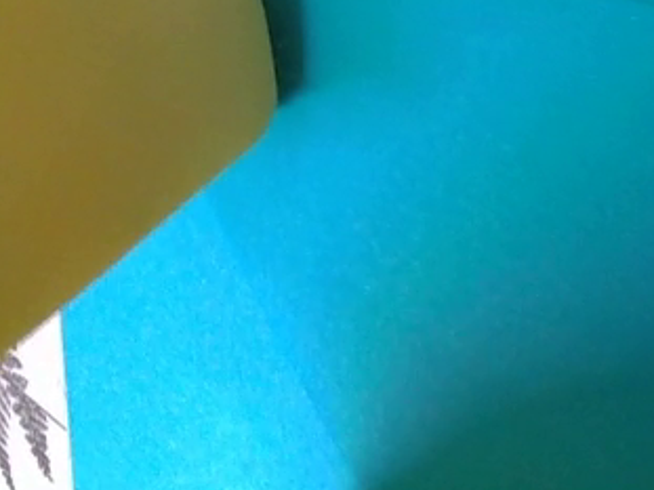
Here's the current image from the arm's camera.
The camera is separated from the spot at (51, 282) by 6.1 cm.
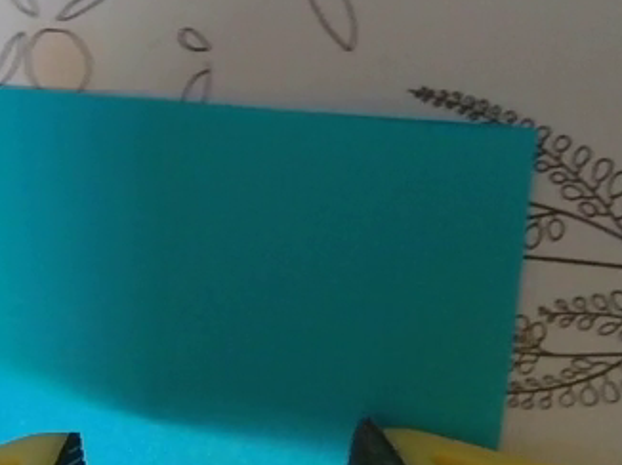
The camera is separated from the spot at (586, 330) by 8.6 cm.
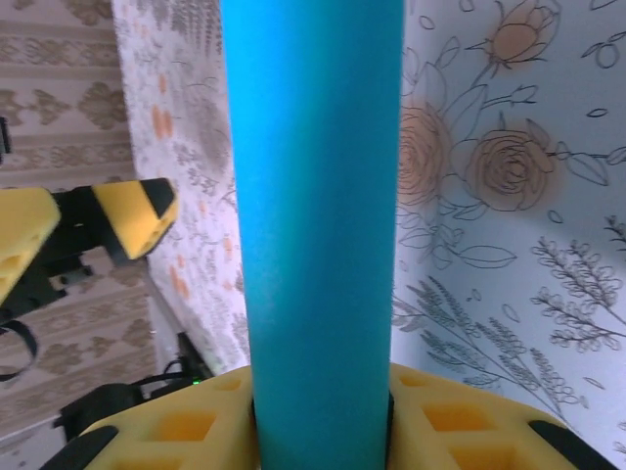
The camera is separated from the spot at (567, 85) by 10.3 cm.
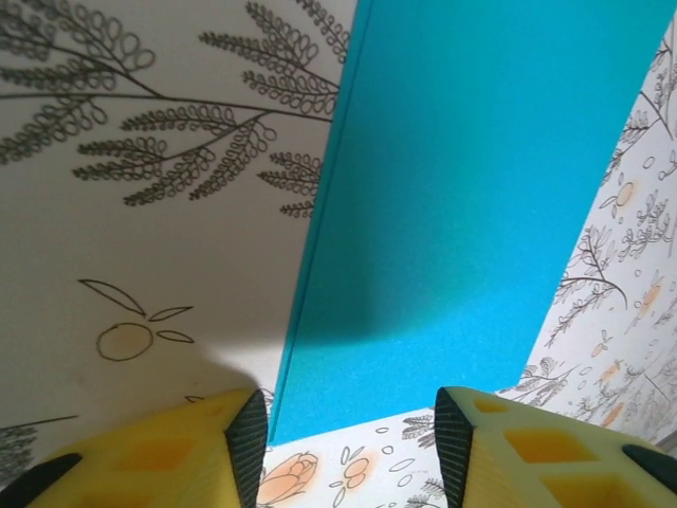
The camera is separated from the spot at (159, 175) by 6.2 cm.
